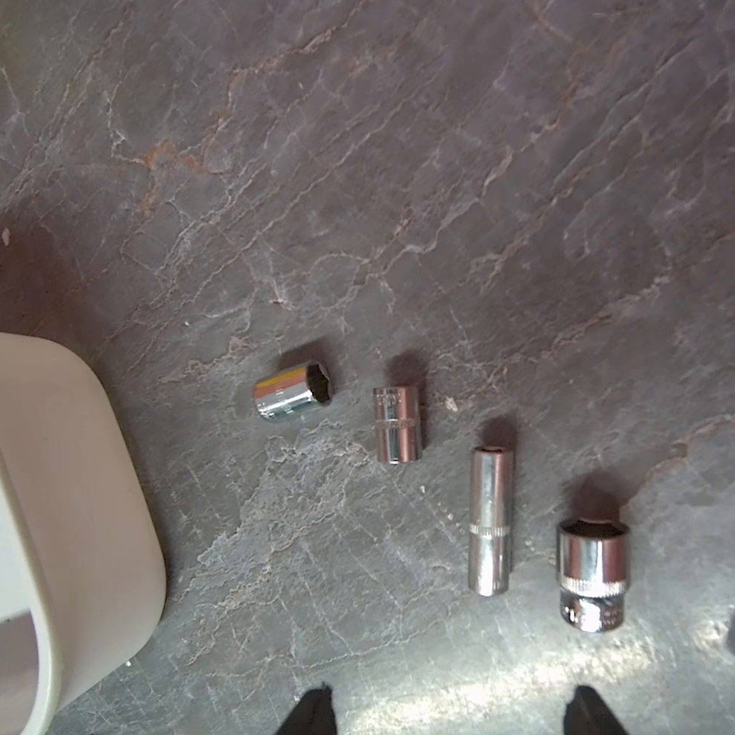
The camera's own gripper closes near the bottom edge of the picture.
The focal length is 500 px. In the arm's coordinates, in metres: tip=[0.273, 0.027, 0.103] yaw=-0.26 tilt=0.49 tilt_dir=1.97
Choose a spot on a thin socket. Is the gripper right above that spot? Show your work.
Thin socket: at (488, 528)
Going straight down, the gripper lands at: (525, 561)
Gap right in the picture ~ -0.011 m
Gap up in the picture ~ 0.014 m
Picture right, in the arm's axes = (cos(yaw), sin(yaw)) = (cos(-0.26), sin(-0.26)) = (0.966, -0.257)
Picture up, in the arm's axes = (-sin(yaw), cos(yaw)) = (0.257, 0.966)
Move = gap right * picture right + gap up * picture up = -0.011 * (0.966, -0.257) + 0.014 * (0.257, 0.966) = (-0.007, 0.016) m
Goal = tip + move = (0.273, 0.027) + (-0.007, 0.016) = (0.266, 0.043) m
Length of the move = sqrt((-0.007)**2 + 0.016**2) = 0.017 m
Lined up (within 0.02 m)? 0.017 < 0.02, so yes
